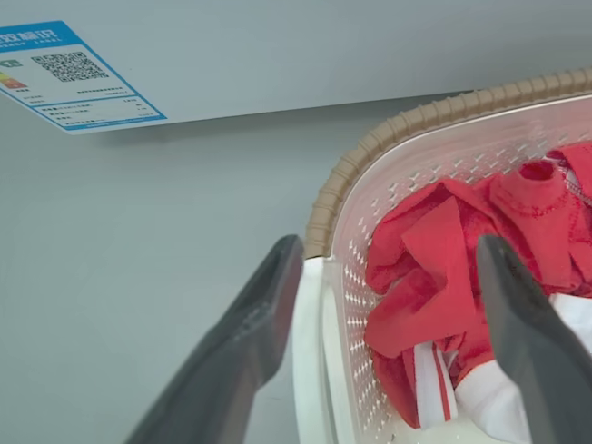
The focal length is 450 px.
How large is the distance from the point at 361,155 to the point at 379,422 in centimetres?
14.5

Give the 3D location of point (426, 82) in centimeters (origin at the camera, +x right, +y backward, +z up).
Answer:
(8.8, -29.2, 9.5)

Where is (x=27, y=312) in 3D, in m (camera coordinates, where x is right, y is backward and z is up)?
(-0.188, -0.353, -0.065)

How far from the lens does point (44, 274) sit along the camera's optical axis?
35.8 centimetres

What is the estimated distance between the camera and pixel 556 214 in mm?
197

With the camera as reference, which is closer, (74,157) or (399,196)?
(399,196)

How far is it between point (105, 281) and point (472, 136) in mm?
278

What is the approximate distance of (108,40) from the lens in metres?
0.242

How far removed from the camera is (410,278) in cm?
23.8

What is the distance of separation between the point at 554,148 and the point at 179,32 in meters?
0.203

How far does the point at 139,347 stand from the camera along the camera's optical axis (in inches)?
13.31

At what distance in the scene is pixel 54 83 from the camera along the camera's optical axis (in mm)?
278

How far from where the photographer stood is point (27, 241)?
366 millimetres

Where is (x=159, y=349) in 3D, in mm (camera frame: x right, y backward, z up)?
(-94, -336, -90)

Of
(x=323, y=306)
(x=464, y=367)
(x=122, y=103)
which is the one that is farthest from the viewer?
(x=122, y=103)

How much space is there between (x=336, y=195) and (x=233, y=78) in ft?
0.406

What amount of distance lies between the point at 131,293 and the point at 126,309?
1.1cm

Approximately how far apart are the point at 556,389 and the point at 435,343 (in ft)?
0.601

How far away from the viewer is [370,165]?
20.0 centimetres

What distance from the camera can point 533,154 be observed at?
22.1 cm

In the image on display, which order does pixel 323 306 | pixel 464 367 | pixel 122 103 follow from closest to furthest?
pixel 323 306 < pixel 464 367 < pixel 122 103

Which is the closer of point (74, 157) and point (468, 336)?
point (468, 336)
